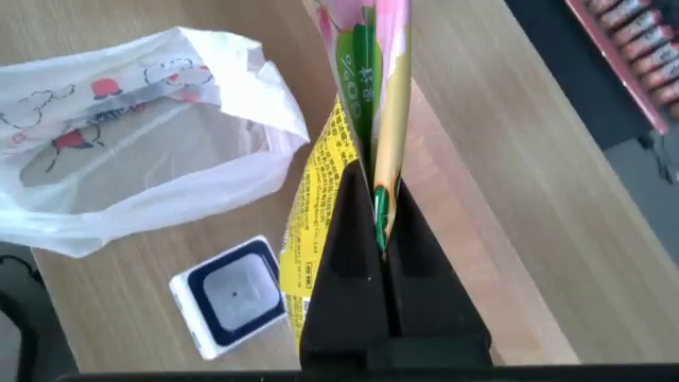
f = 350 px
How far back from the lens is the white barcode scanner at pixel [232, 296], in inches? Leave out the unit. 15.0
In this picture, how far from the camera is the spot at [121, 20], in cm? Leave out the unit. 46.7
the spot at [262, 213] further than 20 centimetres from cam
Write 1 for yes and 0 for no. 1
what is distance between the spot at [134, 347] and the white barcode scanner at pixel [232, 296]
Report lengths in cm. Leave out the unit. 11.4
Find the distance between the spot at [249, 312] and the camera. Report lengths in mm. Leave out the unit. 385
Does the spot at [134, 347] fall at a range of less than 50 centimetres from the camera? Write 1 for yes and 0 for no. 1
